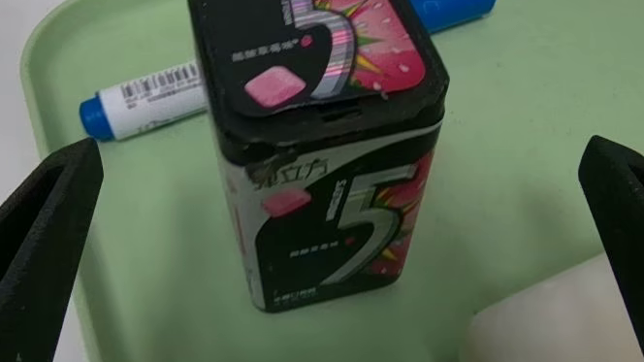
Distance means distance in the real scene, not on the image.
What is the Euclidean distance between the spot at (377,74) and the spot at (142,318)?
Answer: Approx. 10.0 centimeters.
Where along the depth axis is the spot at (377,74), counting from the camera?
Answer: Approx. 10.9 centimeters.
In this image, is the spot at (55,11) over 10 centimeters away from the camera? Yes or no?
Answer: Yes.
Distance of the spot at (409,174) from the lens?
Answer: Approx. 12.1 centimeters.
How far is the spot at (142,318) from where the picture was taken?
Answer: Approx. 16.8 centimeters.
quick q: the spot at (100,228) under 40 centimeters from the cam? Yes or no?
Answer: Yes.
